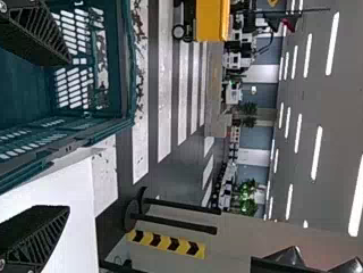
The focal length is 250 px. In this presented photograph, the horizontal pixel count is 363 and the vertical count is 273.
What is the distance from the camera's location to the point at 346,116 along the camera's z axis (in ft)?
14.38

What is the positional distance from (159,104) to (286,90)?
9.35 metres

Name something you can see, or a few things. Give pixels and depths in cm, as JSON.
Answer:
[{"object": "crate", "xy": [92, 135], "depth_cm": 29.4}]

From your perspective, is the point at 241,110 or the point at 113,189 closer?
the point at 113,189

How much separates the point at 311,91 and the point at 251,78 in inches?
291.32

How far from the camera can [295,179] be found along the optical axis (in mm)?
7822

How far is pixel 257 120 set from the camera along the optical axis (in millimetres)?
14172

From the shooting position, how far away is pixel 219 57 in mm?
7248

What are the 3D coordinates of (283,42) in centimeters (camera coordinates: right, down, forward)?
(529.8, -493.0, 1328.2)

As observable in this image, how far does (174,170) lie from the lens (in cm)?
400.4

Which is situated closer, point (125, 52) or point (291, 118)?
point (125, 52)

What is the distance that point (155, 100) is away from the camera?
9.619 feet

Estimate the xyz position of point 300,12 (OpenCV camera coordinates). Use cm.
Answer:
(254.3, -266.2, 541.7)

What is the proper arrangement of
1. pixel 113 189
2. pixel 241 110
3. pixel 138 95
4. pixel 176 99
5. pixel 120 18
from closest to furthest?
pixel 120 18 < pixel 113 189 < pixel 138 95 < pixel 176 99 < pixel 241 110

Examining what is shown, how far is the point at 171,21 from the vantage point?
330.8 cm

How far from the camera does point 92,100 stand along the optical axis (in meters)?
0.39

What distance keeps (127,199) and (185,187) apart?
2570 millimetres

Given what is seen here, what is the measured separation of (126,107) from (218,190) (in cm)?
948.3
